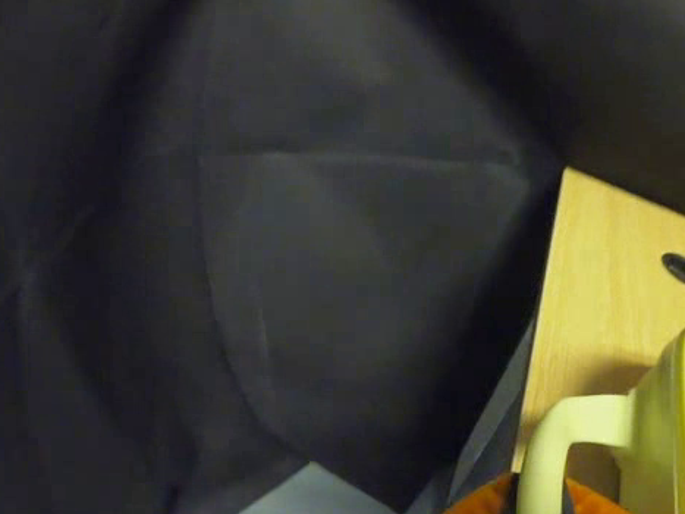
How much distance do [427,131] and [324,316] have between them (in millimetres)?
311

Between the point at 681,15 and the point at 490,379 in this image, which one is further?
the point at 490,379

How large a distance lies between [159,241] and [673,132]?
1.975ft

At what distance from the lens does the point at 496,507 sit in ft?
0.352

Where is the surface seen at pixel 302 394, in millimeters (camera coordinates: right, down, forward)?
(-77, 247, 747)

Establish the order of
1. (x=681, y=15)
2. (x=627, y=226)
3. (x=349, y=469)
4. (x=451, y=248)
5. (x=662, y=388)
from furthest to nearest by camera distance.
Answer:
(x=349, y=469) → (x=451, y=248) → (x=627, y=226) → (x=681, y=15) → (x=662, y=388)

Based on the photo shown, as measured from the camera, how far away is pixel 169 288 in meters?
0.571

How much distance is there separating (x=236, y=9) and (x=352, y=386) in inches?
24.78

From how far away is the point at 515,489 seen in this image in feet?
0.379

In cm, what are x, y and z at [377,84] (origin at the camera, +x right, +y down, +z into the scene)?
(2.3, -20.9, 48.2)

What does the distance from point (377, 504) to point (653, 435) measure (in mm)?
984

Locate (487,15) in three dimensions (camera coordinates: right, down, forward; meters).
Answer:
(0.119, -0.282, 0.408)

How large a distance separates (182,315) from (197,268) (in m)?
0.077

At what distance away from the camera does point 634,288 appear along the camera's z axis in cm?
36.3

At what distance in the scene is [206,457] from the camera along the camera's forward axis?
0.765 metres

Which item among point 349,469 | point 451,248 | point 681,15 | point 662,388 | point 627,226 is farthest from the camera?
point 349,469

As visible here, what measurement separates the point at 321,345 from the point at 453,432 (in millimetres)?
414

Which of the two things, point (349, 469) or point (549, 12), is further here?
point (349, 469)

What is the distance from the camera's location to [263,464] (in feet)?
2.975

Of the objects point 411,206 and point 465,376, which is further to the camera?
point 465,376

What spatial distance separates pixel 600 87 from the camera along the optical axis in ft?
1.355

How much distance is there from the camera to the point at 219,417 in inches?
29.33

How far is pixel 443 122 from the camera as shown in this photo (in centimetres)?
51.0
